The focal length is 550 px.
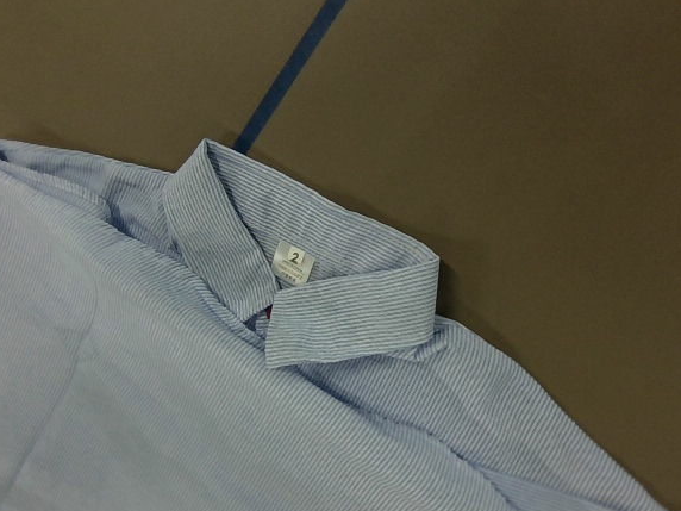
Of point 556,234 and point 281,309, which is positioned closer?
point 556,234

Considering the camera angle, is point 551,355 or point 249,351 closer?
point 551,355

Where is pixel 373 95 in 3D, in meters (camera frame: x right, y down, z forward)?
(0.018, -0.089, 0.306)

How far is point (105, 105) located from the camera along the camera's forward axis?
0.36 metres

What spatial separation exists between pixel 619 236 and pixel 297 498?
240 mm

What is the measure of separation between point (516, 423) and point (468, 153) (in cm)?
15.5

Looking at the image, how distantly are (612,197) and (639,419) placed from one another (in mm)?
121

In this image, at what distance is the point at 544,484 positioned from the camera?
1.021 ft

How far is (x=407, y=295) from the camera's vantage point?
304 mm

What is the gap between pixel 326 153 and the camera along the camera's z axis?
1.051ft

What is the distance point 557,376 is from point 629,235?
0.09m

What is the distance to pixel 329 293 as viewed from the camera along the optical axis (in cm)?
32.1

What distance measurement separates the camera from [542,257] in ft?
0.96

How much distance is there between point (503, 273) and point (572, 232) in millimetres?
41

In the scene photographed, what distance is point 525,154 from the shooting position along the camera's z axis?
28.7cm

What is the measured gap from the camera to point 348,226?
1.057ft

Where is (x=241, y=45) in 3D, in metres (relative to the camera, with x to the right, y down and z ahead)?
(-0.058, -0.122, 0.324)

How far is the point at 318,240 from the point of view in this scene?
12.92 inches

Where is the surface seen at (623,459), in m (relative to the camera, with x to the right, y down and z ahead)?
(0.156, 0.112, 0.299)

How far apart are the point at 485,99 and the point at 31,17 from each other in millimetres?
302

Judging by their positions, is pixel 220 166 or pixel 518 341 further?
pixel 220 166

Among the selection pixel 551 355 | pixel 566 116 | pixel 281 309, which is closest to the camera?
pixel 566 116

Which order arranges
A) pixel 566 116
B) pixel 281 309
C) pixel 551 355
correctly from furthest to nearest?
1. pixel 281 309
2. pixel 551 355
3. pixel 566 116
